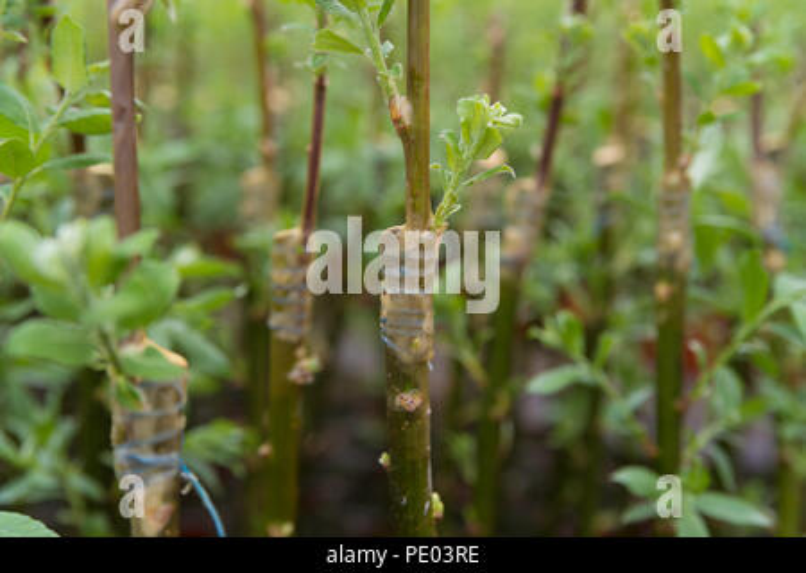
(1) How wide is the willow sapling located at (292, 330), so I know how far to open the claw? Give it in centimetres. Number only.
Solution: 1.1
